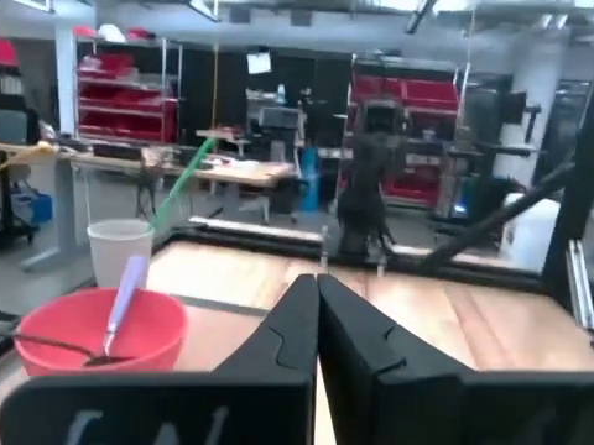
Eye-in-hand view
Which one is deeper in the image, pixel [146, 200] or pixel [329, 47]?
Pixel [329, 47].

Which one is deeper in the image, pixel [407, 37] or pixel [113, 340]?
Pixel [407, 37].

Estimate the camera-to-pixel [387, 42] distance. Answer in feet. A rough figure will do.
15 feet.

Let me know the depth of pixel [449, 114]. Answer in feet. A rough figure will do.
14 feet.

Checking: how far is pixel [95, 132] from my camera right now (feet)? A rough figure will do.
16 feet.

